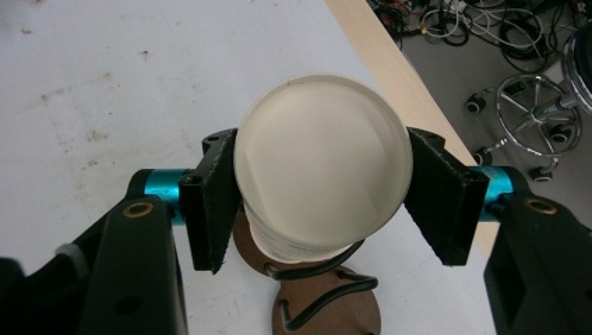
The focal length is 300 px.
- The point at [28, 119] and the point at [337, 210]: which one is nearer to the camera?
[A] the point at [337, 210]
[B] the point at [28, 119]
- A
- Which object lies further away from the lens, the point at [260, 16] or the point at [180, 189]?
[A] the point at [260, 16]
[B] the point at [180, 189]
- A
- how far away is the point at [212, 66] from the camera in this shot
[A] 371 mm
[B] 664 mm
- A
